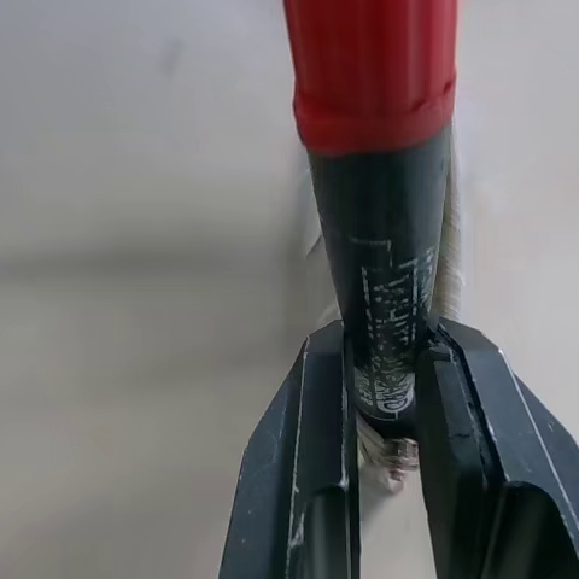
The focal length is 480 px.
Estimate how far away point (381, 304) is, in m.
0.072
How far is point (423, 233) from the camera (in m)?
0.063
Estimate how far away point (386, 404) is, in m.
0.096
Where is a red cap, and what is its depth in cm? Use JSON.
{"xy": [375, 74], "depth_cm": 5.0}
